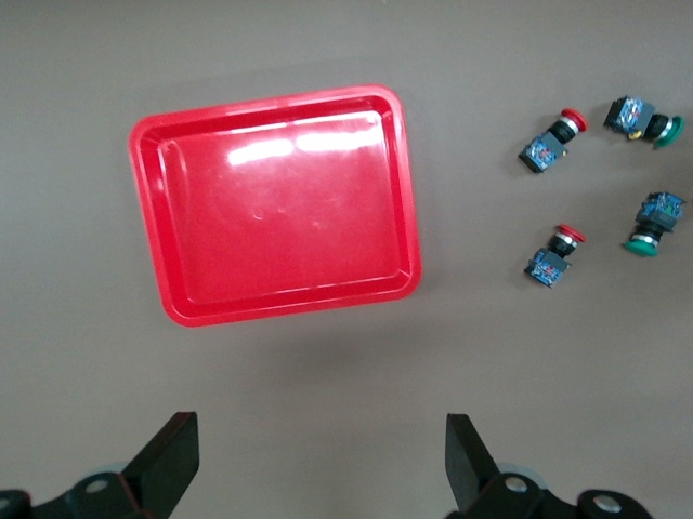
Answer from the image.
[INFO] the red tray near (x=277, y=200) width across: 32.9 centimeters.
